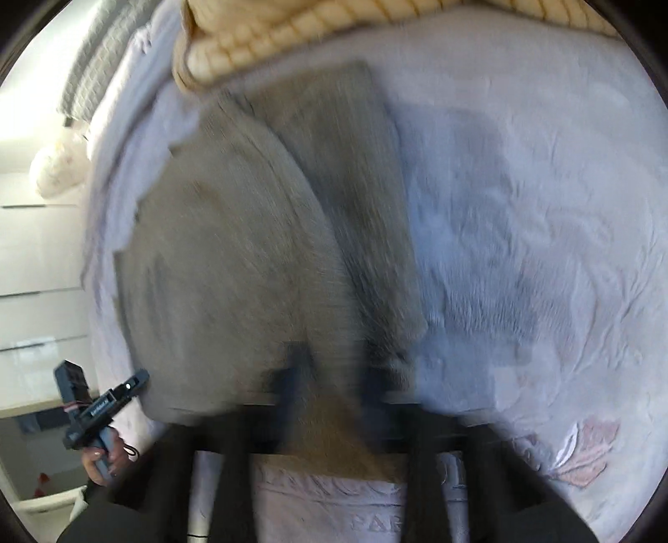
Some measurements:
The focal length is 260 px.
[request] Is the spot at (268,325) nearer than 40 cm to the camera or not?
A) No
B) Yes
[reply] B) Yes
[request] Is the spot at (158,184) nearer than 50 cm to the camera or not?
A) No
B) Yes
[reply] B) Yes
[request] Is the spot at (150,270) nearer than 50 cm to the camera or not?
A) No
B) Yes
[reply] B) Yes
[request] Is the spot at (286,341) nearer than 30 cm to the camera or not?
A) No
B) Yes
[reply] B) Yes
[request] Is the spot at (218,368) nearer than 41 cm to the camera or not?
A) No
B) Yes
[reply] B) Yes
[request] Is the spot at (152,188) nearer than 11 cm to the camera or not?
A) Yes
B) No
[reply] B) No
